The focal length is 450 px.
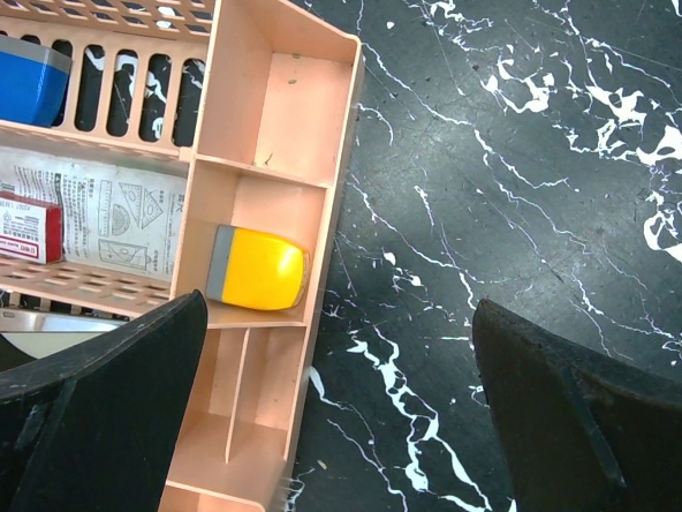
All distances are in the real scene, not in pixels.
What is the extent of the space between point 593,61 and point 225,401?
12.40 inches

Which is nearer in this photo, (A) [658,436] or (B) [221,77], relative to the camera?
(A) [658,436]

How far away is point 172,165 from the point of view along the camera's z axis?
0.896 feet

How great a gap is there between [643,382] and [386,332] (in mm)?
217

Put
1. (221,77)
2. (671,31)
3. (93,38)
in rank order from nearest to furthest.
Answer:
(221,77) → (671,31) → (93,38)

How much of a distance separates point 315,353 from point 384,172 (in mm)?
126

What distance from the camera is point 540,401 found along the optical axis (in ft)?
0.317

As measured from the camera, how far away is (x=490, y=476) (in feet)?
0.963

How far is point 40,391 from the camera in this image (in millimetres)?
70

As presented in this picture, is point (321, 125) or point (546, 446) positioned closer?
point (546, 446)

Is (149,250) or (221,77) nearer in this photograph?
(221,77)

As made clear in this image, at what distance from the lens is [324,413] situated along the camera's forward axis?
30.3 centimetres

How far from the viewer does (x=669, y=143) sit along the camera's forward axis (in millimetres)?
268

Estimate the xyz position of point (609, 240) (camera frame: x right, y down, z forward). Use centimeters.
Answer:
(16.6, -1.0, 27.6)

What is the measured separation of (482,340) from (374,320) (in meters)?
0.160

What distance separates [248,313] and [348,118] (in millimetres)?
121

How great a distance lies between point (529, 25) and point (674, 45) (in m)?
0.085

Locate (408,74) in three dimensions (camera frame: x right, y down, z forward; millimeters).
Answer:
(42, -114, 282)

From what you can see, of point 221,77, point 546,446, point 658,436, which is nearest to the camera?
point 658,436

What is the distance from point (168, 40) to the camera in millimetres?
291

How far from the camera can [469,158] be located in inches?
11.08

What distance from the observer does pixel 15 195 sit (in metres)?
0.295

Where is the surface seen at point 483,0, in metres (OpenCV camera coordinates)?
(0.088, -0.157, 0.274)
